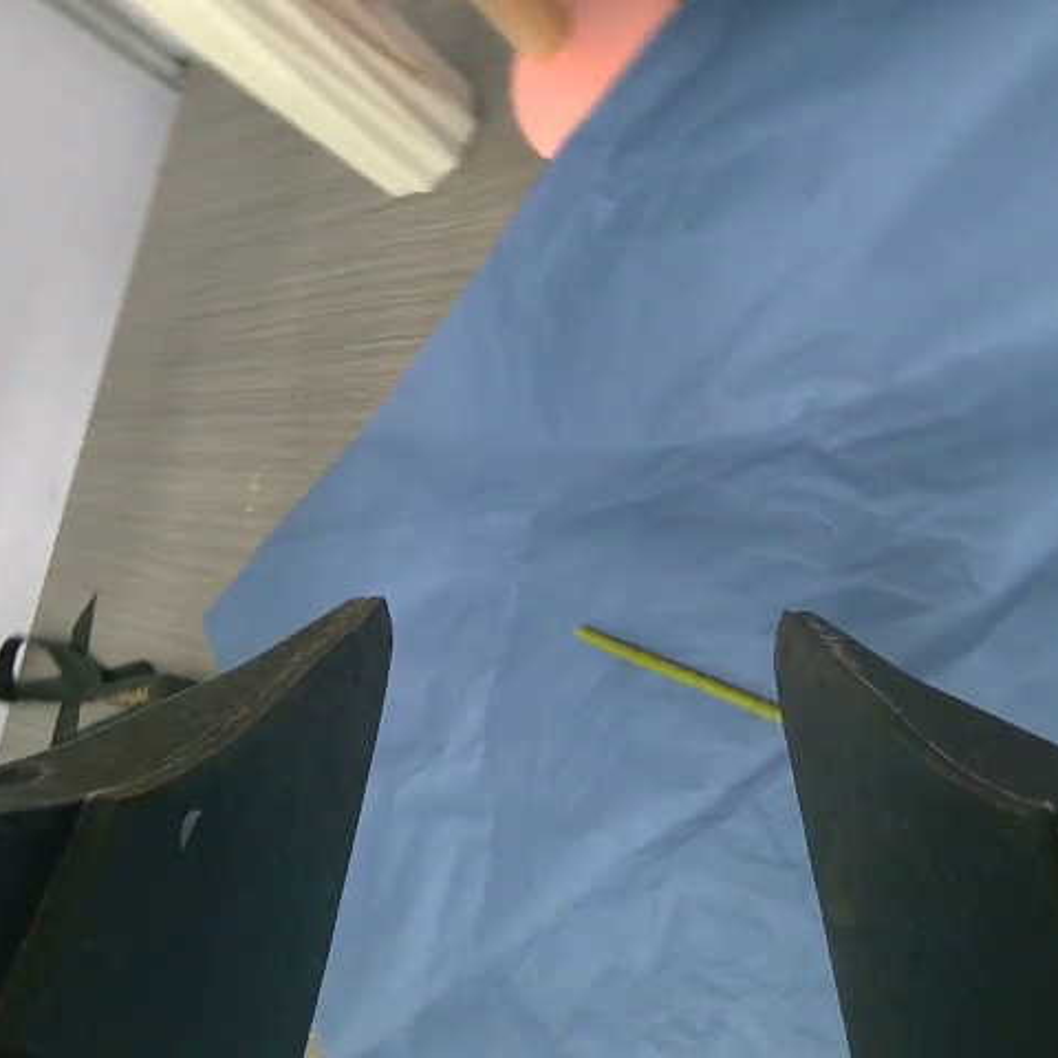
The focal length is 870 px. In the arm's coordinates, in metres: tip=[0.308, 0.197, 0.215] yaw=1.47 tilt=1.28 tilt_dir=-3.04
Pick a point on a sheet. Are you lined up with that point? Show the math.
Sheet: pixel (887, 320)
Where the gripper would land if it went straight down: (893, 734)
Offset right in the picture ≈ 0.019 m
Offset up in the picture ≈ 0.150 m
Picture right, in the arm's axes = (cos(yaw), sin(yaw)) = (cos(1.47), sin(1.47)) = (0.101, 0.995)
Picture up, in the arm's axes = (-sin(yaw), cos(yaw)) = (-0.995, 0.101)
Move = offset right × picture right + offset up × picture up = 0.019 × (0.101, 0.995) + 0.150 × (-0.995, 0.101) = (-0.147, 0.034) m
Target = tip + move = (0.308, 0.197) + (-0.147, 0.034) = (0.161, 0.231) m
Length of the move = √((-0.147)² + 0.034²) = 0.151 m
Lined up (within 0.02 m)? 0.151 ≥ 0.02, so no
